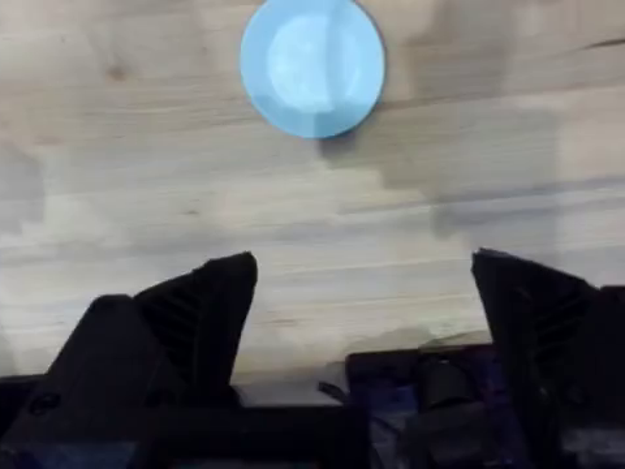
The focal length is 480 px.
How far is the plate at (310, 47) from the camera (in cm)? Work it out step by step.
Physical span ≈ 11.4 cm
Edge pixels: (241, 69), (384, 69)
Span in pixels = 384 - 241 = 143 px
Distance = focal length × physical span / span in pixels = 480 × 11.4 / 143 = 38.3 cm
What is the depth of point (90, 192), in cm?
43.2
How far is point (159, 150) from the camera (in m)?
0.415
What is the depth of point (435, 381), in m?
0.452
